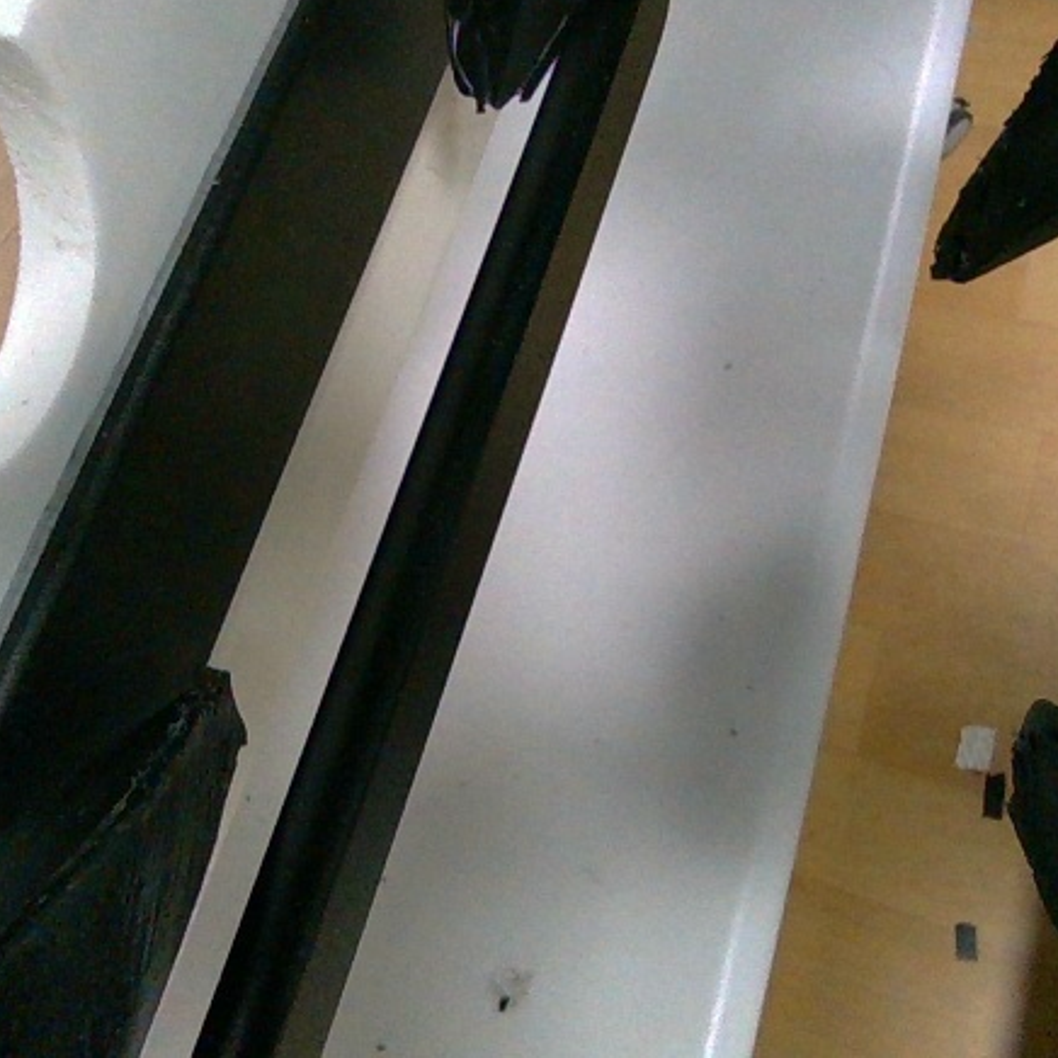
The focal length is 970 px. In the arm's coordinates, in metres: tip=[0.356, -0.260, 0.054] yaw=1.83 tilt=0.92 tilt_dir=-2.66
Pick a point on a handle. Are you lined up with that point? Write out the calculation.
Handle: pixel (440, 527)
Spot straight below the gripper: (715, 791)
Gap right in the image ≈ -0.016 m
Gap up in the image ≈ 0.016 m
Image right, in the arm's axes = (cos(yaw), sin(yaw)) = (cos(1.83), sin(1.83)) = (-0.256, 0.967)
Image up, in the arm's axes = (-sin(yaw), cos(yaw)) = (-0.967, -0.256)
Move = gap right · image right + gap up · image up = -0.016 · (-0.256, 0.967) + 0.016 · (-0.967, -0.256) = (-0.011, -0.020) m
Goal = tip + move = (0.356, -0.260) + (-0.011, -0.020) = (0.345, -0.280) m
Length of the move = √((-0.011)² + (-0.020)²) = 0.023 m
Lined up (within 0.02 m)? 0.023 ≥ 0.02, so no
